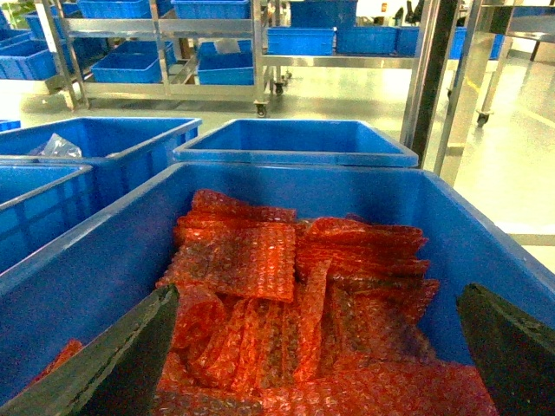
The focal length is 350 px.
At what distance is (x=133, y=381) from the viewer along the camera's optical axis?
0.250 feet

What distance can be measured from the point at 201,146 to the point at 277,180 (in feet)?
0.588

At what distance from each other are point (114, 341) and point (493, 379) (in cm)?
9.0

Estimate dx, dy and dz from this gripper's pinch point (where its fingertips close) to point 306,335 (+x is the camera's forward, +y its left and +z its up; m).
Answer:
(0.179, -0.010, -0.074)

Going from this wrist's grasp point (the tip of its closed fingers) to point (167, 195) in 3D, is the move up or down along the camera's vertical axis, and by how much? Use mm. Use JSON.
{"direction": "up", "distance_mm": 48}

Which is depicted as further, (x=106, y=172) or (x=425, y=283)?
(x=106, y=172)

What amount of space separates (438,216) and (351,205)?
132 millimetres

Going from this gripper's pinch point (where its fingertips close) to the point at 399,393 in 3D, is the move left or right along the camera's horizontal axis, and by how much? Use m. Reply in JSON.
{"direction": "right", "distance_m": 0.064}

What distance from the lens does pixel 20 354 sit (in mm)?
215

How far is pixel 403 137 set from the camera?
2.509 ft

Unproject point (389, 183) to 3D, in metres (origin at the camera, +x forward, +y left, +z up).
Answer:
(0.483, -0.148, 0.045)

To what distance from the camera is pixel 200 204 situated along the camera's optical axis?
0.453 m

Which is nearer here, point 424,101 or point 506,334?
point 506,334

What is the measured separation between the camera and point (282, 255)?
1.236 feet

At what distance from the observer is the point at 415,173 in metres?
0.472

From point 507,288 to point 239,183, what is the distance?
0.343 m

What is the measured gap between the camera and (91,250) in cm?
28.1

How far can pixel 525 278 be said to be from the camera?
0.757 ft

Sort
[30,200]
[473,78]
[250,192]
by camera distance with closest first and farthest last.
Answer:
1. [30,200]
2. [250,192]
3. [473,78]

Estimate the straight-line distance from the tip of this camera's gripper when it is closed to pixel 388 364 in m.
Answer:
0.177

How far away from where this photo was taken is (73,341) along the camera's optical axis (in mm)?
254

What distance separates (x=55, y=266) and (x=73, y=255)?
19 mm

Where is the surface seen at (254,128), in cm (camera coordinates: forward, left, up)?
(92.1, 7.6, 23.1)

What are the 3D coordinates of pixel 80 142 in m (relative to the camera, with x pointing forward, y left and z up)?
(0.921, 0.539, 0.195)

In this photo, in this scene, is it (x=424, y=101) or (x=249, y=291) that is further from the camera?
(x=424, y=101)

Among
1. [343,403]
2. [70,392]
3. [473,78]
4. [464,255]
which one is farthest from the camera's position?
[473,78]

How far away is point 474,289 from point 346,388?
0.156 m
